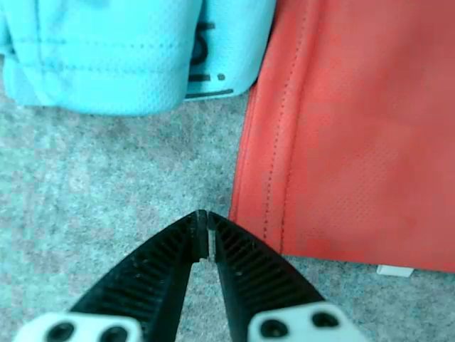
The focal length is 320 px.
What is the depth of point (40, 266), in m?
0.135
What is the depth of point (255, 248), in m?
0.101
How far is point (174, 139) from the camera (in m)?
0.127
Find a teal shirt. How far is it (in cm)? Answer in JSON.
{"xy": [128, 49], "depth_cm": 8.7}
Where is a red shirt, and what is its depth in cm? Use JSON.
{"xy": [356, 128], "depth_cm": 12.2}
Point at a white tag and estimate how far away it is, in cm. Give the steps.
Position in the image: (394, 271)
Endpoints: (376, 269), (411, 272)
Span in pixels = sqrt((411 - 376)^2 + (272 - 269)^2) = 35 px
Actual span ≈ 1.5 cm
Depth = focal length * actual span / span in pixels = 320 * 1.5 / 35 = 13.7 cm
